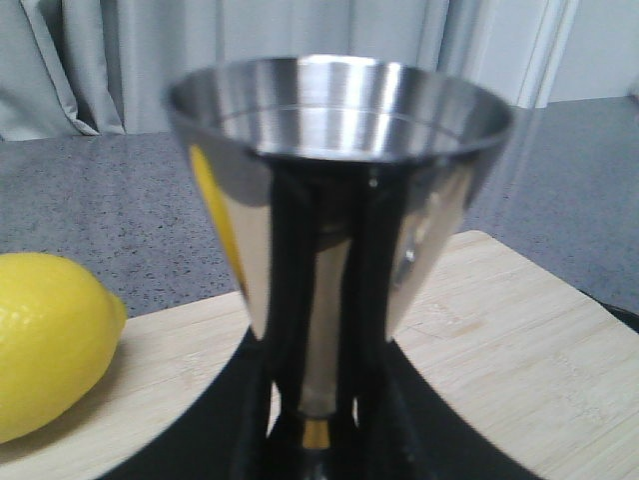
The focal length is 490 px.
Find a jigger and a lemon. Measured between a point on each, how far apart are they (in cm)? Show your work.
Jigger: pixel (340, 167), depth: about 5.5 cm
Lemon: pixel (61, 319), depth: about 17.7 cm
Gap in the image plane: about 10.3 cm
Depth gap = 17.7 - 5.5 = 12.2 cm
Straight-line distance = sqrt(gap in the image plane^2 + depth gap^2) = sqrt(10.3^2 + 12.2^2) = 16.0 cm
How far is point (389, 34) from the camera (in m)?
0.672
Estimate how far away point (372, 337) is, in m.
0.079
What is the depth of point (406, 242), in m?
0.066
